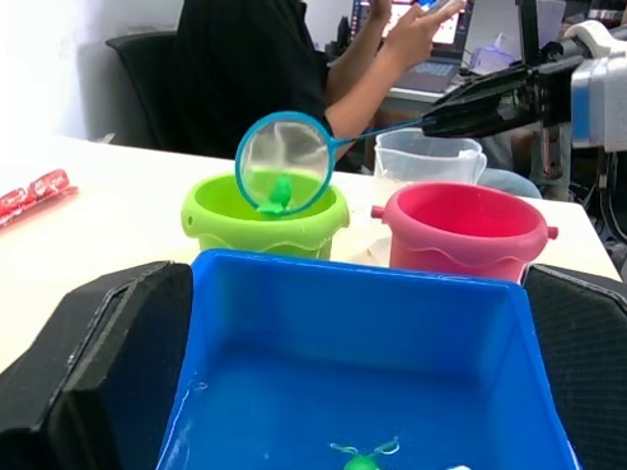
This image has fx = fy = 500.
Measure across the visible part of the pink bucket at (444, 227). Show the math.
Real span ~ 11.3 cm
Edge pixels: (383, 220), (547, 240)
Apparent span = sqrt((547 - 383)**2 + (240 - 220)**2) = 165 px
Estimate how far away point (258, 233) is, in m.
0.318
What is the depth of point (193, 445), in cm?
26.5
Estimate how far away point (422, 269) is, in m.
0.350
